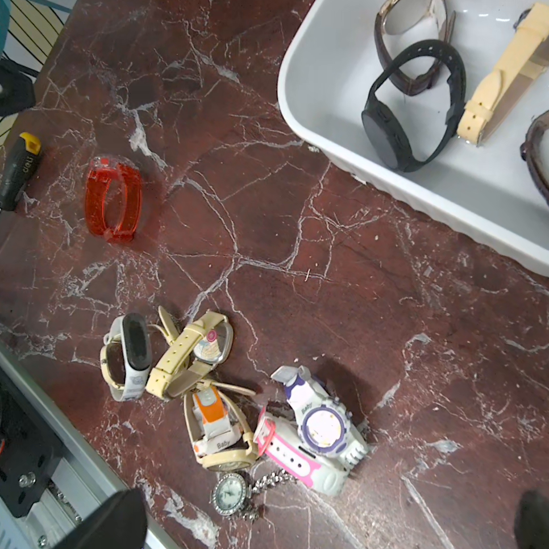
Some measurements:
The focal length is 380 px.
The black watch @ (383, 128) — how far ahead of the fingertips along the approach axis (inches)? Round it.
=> 8 inches
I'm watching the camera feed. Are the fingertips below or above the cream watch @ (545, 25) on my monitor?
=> below
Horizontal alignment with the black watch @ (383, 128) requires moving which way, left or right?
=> right
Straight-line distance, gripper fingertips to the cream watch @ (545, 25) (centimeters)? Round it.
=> 27 centimeters
